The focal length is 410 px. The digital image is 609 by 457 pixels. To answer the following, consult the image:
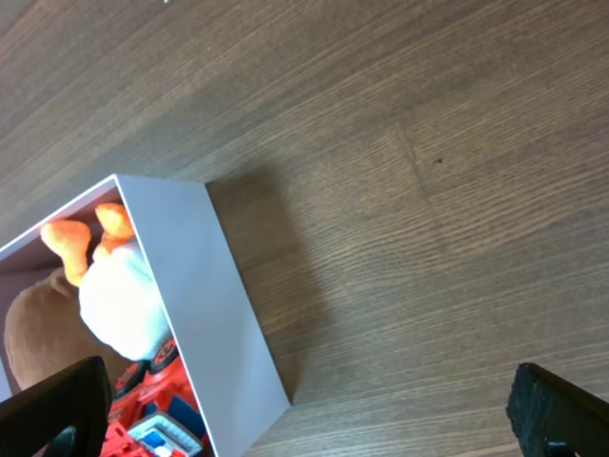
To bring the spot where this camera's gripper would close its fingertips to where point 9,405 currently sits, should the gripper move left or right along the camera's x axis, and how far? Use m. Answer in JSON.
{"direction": "left", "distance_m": 0.052}

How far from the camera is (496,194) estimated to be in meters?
0.257

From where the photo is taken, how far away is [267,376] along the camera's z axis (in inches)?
12.11

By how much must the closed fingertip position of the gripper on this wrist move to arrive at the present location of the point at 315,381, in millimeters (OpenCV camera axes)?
(6, 81, 216)

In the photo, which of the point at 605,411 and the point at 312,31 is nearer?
the point at 605,411

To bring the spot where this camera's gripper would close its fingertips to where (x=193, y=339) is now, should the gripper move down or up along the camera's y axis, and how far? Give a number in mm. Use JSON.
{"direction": "down", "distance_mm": 34}

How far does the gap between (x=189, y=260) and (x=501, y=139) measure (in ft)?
0.722

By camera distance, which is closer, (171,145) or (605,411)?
(605,411)

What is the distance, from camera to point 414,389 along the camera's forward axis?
28.1cm

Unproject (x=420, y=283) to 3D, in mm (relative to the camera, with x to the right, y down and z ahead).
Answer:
(79, 38, 278)

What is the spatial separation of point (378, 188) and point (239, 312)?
0.137 metres

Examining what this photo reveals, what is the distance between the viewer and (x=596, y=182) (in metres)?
0.236

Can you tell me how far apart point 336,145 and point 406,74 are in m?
0.068

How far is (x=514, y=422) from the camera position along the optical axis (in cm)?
9.2

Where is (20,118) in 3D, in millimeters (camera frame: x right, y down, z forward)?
(-295, -114, 433)

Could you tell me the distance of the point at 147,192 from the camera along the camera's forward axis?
27.7 centimetres

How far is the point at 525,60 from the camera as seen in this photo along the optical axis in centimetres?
24.8

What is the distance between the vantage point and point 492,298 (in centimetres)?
26.0

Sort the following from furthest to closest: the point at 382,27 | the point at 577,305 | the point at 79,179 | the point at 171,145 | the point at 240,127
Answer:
the point at 79,179
the point at 171,145
the point at 240,127
the point at 382,27
the point at 577,305

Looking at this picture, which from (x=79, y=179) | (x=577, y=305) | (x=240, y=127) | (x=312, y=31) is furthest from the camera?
(x=79, y=179)

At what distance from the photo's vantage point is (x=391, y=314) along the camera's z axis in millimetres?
286

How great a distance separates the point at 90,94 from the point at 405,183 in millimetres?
310

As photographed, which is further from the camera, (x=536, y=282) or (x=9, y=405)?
(x=536, y=282)

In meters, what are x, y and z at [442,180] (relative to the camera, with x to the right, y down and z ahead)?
(0.092, -0.032, 0.270)

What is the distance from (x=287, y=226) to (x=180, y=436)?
15.7cm

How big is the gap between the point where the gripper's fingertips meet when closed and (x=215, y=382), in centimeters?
18.3

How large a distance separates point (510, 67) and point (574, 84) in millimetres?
38
